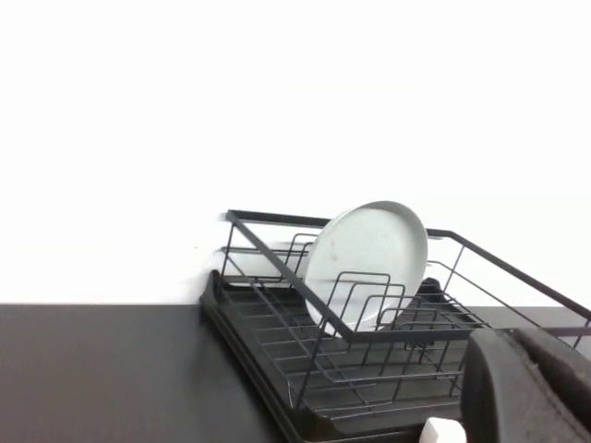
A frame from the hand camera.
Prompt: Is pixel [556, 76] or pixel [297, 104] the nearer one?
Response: Pixel [297, 104]

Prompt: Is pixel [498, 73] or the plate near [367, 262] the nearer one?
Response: The plate near [367, 262]

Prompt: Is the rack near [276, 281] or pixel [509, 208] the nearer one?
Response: The rack near [276, 281]

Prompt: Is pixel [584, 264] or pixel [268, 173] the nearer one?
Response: Pixel [268, 173]

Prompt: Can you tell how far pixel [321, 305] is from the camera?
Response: Approximately 53.0 centimeters

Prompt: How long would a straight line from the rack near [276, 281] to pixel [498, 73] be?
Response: Approximately 47.6 centimeters

